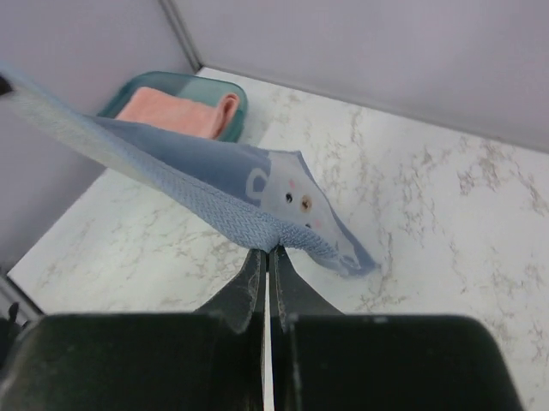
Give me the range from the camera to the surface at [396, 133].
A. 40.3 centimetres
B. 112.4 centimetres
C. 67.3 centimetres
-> C.
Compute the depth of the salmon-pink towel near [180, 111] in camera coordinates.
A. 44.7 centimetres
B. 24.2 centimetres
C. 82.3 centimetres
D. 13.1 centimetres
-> C.
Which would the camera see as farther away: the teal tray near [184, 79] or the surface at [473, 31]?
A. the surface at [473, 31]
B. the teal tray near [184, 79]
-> B.
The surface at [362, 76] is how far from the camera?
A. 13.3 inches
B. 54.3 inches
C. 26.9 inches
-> C.
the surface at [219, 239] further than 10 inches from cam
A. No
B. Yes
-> B.
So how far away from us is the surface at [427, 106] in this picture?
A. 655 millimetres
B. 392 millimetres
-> A.
